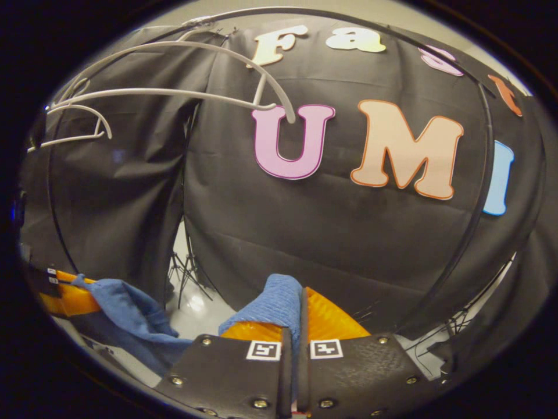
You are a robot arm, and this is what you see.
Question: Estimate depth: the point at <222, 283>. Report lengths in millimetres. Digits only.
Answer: 919

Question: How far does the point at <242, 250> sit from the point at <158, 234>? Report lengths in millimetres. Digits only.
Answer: 395

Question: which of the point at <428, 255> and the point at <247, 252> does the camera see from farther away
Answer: point at <247, 252>

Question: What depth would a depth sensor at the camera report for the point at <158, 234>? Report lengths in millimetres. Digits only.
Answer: 690

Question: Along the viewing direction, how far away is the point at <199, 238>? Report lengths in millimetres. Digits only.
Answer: 873

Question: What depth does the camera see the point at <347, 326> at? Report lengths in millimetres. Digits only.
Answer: 77

